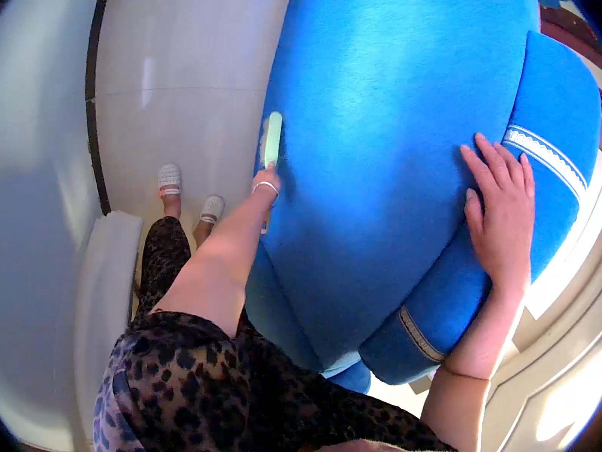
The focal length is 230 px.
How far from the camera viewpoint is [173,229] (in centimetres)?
66.6

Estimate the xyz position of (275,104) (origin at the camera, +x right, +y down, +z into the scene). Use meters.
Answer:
(-0.077, -0.385, 0.659)

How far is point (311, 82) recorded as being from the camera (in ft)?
1.592

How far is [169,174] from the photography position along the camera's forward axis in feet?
2.537

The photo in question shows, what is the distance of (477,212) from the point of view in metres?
0.195

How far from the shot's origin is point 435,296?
29.5 cm

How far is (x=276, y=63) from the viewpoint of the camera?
2.015ft

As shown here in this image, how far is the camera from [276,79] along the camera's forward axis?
2.073ft

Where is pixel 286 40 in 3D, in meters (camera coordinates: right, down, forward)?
(-0.038, -0.577, 0.550)

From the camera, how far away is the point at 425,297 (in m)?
0.313

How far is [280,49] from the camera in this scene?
0.584 m

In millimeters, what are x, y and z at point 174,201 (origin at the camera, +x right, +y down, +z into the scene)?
(-501, -93, 817)
